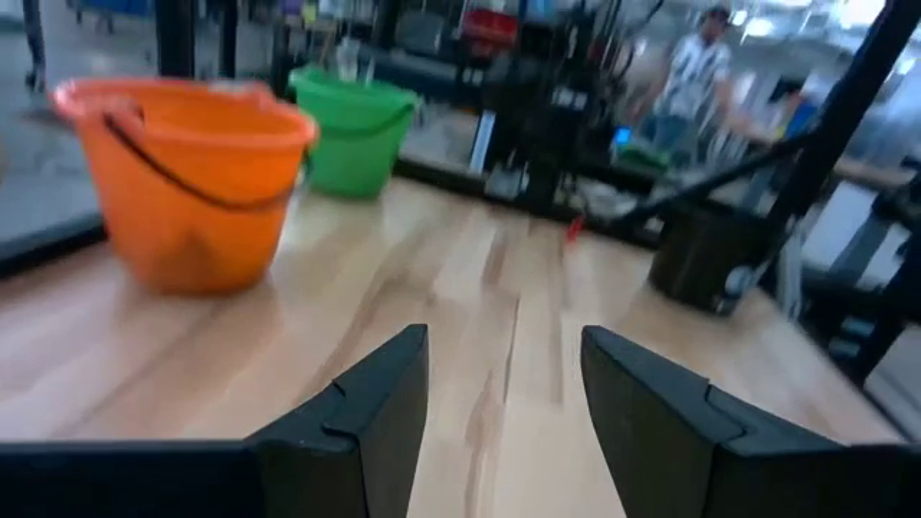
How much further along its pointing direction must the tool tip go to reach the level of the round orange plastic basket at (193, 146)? Approx. 0.188 m.
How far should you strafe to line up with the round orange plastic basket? Left by 0.174 m.
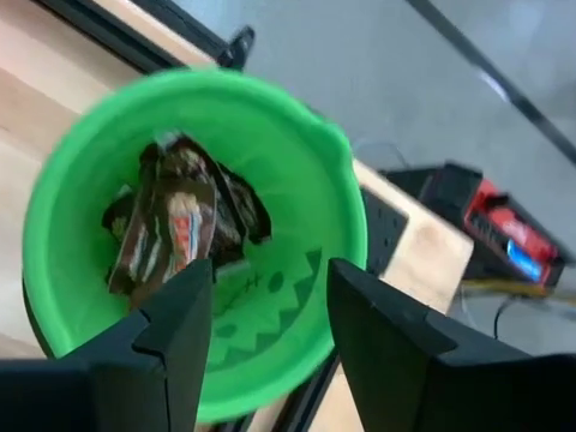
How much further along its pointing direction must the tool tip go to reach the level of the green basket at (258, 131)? Approx. 0.125 m.
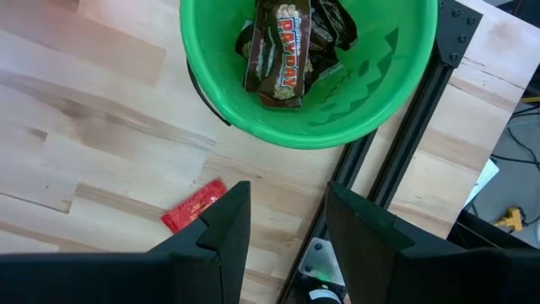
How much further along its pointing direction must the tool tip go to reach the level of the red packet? Approx. 0.181 m.
